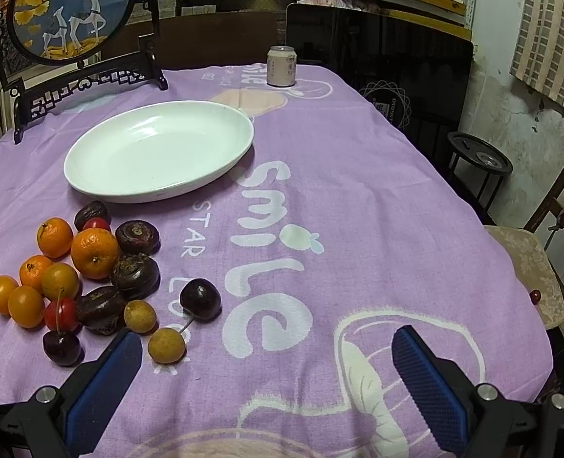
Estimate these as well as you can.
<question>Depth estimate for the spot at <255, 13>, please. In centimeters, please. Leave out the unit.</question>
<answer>107.0</answer>
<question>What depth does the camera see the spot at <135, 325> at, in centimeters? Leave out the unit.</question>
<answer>18.8</answer>
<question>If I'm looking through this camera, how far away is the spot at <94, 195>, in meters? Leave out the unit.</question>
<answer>0.268</answer>
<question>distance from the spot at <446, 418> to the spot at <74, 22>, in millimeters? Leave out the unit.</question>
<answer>806</answer>
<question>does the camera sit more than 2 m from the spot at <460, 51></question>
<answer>Nope.</answer>
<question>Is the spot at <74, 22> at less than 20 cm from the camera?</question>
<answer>Nope.</answer>
